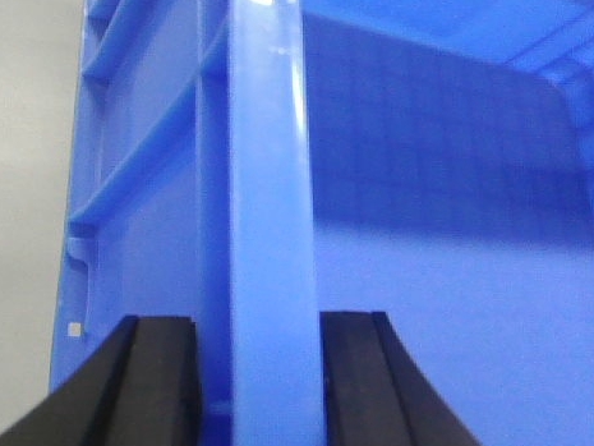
Find the depth of the surface at (571, 373). (Unit: mm) Leave out the unit. 352
camera-to-surface at (549, 427) minus camera-to-surface at (215, 180) (mm)? Leave out the unit. 227
Give the 3D distance separating the surface at (299, 132) and the surface at (334, 290). (Unit: mm) Leave out the unit. 193
Could you estimate how far the surface at (546, 277) is from the camera (mm)? Leave out the unit. 358
Not the pixel distance, the real one: how far is the surface at (176, 234) from the surface at (571, 373) (mm)? Leave out the unit. 284
